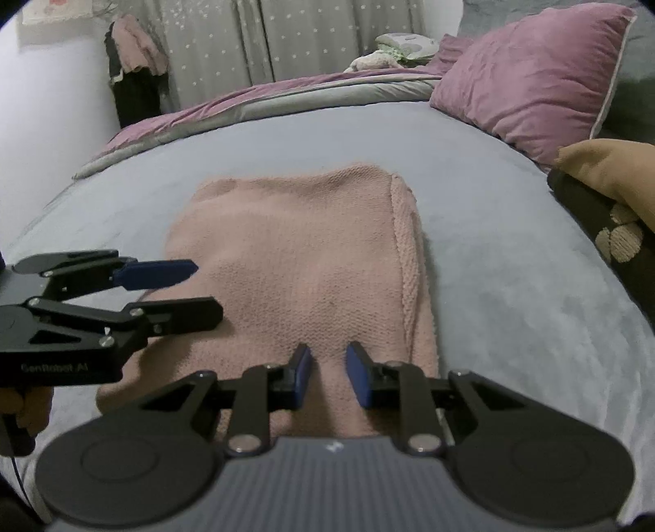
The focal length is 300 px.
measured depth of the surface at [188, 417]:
6.2 centimeters
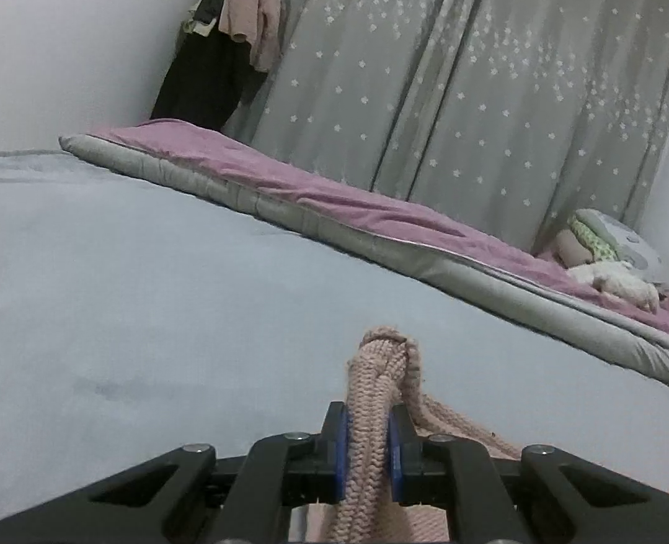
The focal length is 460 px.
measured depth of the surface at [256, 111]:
240.6 centimeters
